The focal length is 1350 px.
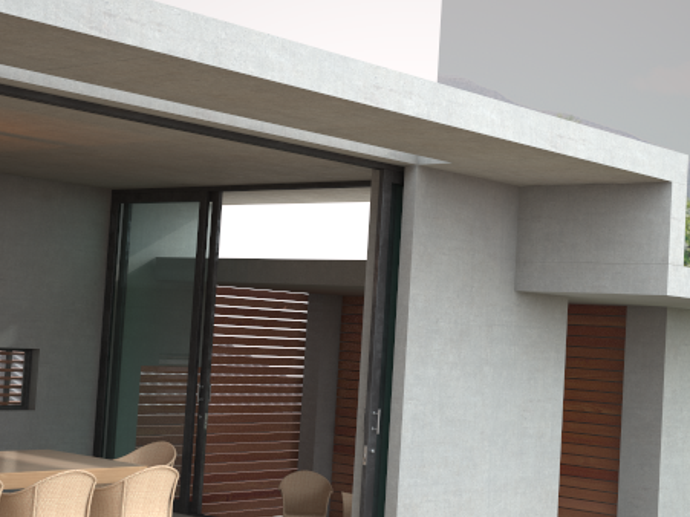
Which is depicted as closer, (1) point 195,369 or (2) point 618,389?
(1) point 195,369

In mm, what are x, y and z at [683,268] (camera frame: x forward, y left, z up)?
(10937, -2765, -82)

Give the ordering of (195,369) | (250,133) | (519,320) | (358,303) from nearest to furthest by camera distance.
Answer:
(250,133) < (519,320) < (195,369) < (358,303)

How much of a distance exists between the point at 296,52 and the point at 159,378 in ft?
22.5

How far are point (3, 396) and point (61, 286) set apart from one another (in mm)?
1252

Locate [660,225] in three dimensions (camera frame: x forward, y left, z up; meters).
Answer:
(10.83, -2.55, 0.27)

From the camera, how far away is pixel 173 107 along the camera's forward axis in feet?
29.1

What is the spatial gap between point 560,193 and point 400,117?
344 centimetres

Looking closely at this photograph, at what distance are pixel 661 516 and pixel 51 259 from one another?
6776mm

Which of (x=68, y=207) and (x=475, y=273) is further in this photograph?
(x=68, y=207)

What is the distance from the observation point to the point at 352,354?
1707 centimetres

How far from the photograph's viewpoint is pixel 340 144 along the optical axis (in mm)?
10073

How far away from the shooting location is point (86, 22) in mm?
6526

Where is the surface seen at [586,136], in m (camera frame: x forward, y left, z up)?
(9.83, -1.77, 0.89)

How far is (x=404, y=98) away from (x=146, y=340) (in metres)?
6.47

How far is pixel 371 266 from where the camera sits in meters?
11.0

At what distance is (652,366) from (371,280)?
13.8ft

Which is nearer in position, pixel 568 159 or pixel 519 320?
pixel 568 159

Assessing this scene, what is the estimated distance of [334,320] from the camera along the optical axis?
17.2m

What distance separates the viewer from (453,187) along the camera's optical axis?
11.1 m

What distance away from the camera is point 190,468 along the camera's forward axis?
13.4 metres

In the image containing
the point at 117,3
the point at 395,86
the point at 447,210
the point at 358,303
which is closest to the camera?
the point at 117,3

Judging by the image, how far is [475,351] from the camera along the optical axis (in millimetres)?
11343
